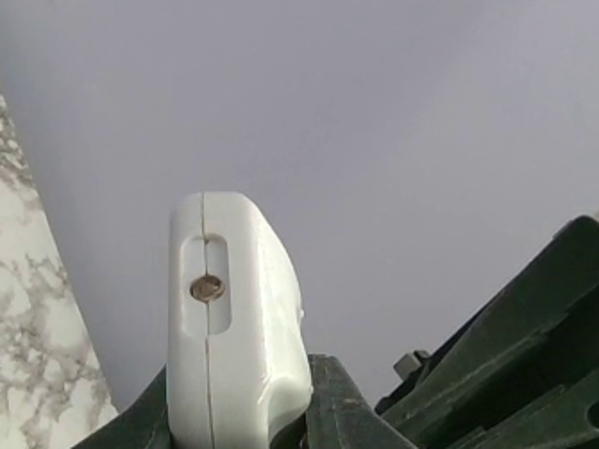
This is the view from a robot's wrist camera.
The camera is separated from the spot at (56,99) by 787 millimetres.
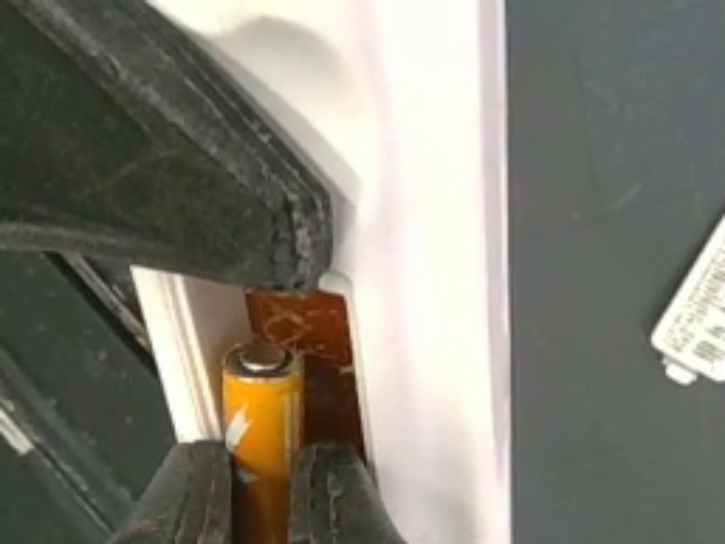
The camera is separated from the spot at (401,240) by 114 millimetres.
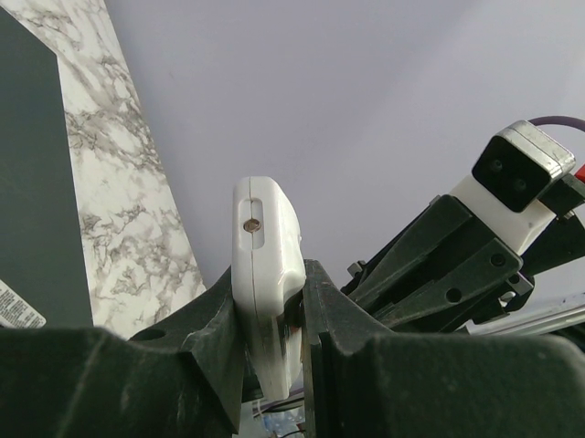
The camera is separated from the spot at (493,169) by 222 millimetres.
